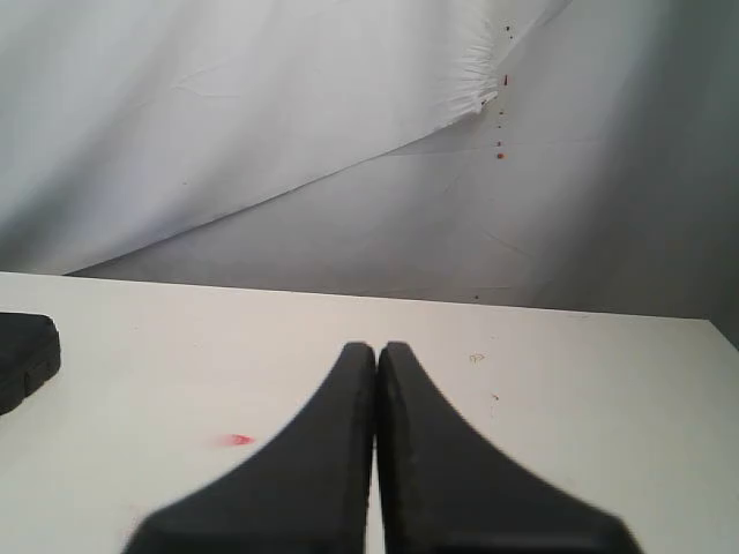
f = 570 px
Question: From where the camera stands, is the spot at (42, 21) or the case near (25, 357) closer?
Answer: the case near (25, 357)

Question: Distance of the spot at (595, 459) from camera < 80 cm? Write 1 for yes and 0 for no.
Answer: 1

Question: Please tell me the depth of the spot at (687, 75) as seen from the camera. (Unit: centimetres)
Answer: 80.8 cm

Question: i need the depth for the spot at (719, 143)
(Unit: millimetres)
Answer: 839 mm

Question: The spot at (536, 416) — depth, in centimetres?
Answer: 49.9 cm

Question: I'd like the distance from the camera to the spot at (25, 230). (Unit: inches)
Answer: 39.2 in

